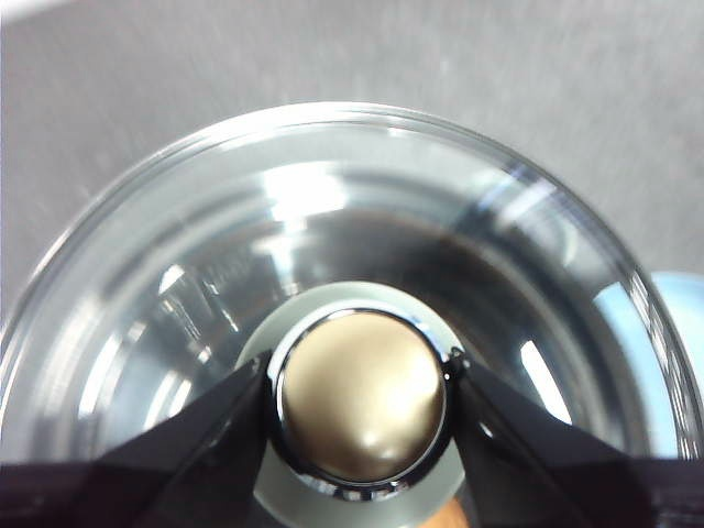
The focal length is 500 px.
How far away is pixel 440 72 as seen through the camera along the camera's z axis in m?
0.479

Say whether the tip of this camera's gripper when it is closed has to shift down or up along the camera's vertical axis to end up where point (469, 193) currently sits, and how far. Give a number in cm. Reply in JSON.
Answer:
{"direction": "up", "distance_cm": 5.7}

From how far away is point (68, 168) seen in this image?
405mm

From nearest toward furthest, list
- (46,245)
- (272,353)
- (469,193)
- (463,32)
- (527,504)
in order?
(527,504) < (272,353) < (469,193) < (46,245) < (463,32)

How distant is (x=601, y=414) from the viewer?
18.3 cm

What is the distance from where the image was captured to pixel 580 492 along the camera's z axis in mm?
65

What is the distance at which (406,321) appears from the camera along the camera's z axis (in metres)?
0.116

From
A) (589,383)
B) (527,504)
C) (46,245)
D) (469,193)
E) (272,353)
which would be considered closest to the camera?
(527,504)

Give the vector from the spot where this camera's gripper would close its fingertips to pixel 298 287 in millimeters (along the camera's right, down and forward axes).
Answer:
(-27, -17, 84)

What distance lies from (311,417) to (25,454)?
138 mm

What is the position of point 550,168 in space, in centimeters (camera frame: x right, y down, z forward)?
(16.4, -8.3, 43.3)

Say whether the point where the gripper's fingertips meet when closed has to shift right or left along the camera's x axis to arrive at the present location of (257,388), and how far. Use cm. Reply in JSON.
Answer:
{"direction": "left", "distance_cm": 2.2}

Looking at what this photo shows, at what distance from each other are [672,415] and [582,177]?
295 millimetres

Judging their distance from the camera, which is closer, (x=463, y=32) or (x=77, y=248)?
(x=77, y=248)

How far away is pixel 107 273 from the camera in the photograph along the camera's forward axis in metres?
0.200

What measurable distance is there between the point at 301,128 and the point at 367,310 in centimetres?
12.2

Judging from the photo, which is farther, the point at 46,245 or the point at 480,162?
the point at 46,245

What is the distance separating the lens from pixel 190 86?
45.1cm

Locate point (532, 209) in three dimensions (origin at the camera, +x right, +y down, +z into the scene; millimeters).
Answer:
(70, -22, 203)

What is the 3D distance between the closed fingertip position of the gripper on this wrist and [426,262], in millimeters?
87

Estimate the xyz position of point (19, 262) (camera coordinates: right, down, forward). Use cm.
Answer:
(-25.0, -0.2, 36.8)

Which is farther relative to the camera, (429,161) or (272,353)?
(429,161)

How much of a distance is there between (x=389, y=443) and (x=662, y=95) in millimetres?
515

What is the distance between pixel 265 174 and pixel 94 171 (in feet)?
0.856

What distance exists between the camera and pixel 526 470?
7.9 cm

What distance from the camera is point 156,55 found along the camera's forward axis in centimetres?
46.6

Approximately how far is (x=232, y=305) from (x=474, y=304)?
0.103m
